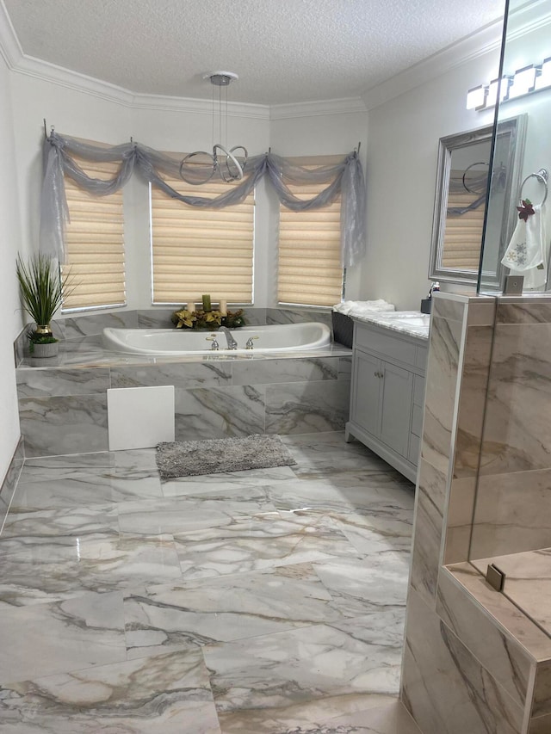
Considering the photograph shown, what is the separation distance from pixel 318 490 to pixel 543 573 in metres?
1.70

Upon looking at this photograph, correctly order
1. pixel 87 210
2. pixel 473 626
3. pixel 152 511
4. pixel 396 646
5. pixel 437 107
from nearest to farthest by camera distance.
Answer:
pixel 473 626
pixel 396 646
pixel 152 511
pixel 437 107
pixel 87 210

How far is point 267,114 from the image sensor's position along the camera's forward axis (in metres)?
4.56

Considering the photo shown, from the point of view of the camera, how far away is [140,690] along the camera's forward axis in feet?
5.51

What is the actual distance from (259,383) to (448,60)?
2237 millimetres

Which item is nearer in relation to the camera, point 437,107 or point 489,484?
point 489,484

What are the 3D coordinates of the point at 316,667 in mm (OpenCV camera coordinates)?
(130, 952, 1789)

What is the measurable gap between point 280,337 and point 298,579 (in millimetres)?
2704

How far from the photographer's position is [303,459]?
347cm

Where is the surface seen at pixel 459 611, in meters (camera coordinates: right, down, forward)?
(0.45, 0.60, 1.38)

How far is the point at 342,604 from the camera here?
210 centimetres

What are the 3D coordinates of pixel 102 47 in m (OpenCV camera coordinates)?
(-1.01, -1.86, 3.29)

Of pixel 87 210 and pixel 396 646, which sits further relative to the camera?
pixel 87 210

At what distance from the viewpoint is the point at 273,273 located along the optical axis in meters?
4.84

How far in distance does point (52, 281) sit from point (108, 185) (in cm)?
98

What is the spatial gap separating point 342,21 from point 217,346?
2306mm

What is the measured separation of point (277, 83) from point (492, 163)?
9.82ft

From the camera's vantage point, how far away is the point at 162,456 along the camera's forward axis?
133 inches

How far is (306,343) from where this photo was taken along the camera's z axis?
4496mm

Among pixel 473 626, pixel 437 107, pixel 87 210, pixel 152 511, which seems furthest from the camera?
pixel 87 210

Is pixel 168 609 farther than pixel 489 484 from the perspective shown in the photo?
Yes

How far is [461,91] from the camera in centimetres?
323

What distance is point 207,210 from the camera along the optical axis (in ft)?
15.1
